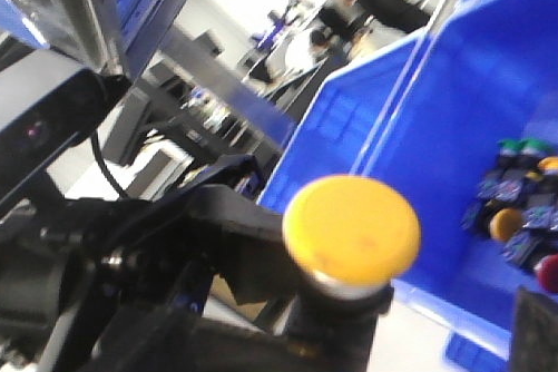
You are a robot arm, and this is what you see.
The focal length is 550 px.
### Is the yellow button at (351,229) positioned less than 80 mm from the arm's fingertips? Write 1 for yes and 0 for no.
1

